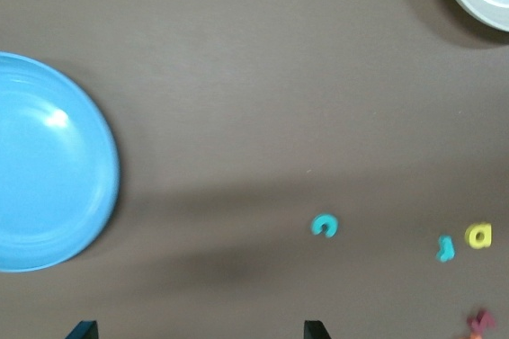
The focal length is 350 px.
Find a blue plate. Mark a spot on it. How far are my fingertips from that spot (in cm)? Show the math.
Where the fingertips would meet: pixel (202, 328), depth ≈ 16.4 cm
Blue plate: pixel (26, 165), depth ≈ 33.0 cm
Forward = object depth - fingertip depth = 33.0 - 16.4 = 16.6 cm
Right of the fingertips ≈ -17.8 cm
Down from the fingertips ≈ -9.2 cm
Total distance = √(forward² + right² + down²) = √(16.6² + (-17.8)² + (-9.2)²) = 26.0 cm
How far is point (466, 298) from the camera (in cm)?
39.2
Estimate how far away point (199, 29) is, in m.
0.323
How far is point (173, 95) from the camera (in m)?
0.332
